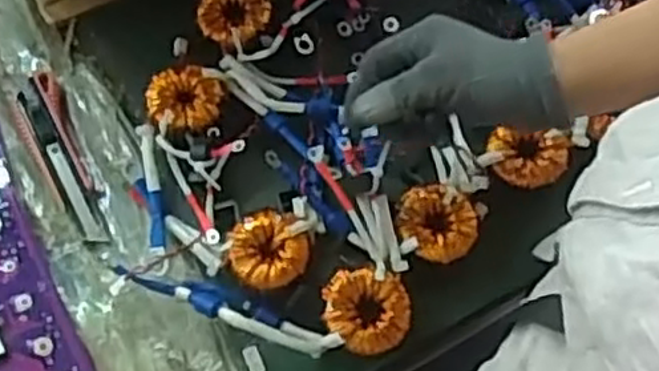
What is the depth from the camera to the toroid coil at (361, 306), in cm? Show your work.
Opposite edges: (322, 312), (412, 312)
True size parallel to the image plane: about 6.2 cm
Apparent size = 412 - 322 = 90 px
Focal length: about 860 px
Distance = focal length * true size / apparent size = 860 * 6.2 / 90 = 59.2 cm
